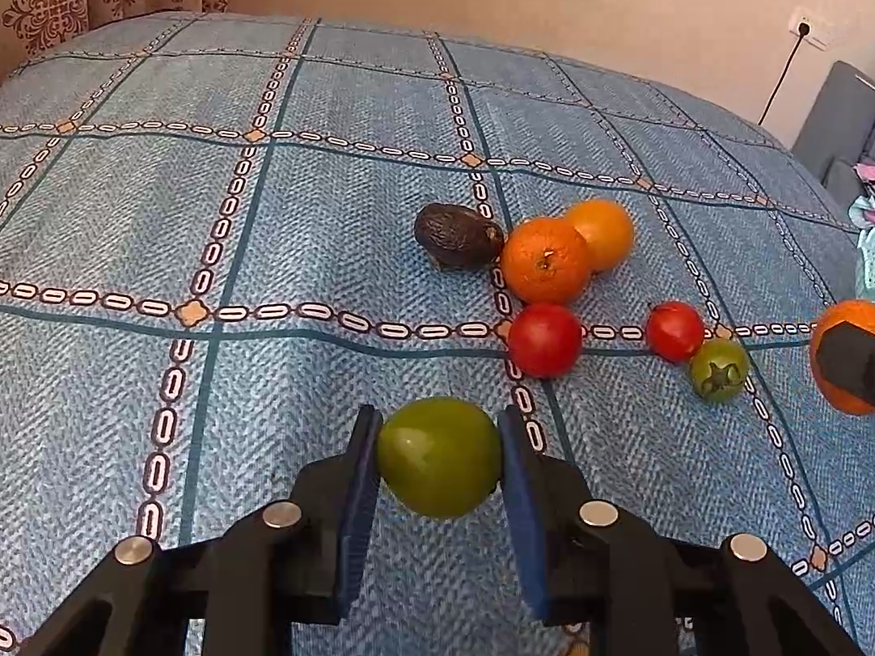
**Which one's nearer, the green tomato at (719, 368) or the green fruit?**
That's the green fruit.

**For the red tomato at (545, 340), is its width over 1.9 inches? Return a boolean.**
false

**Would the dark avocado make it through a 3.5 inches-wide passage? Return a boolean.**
true

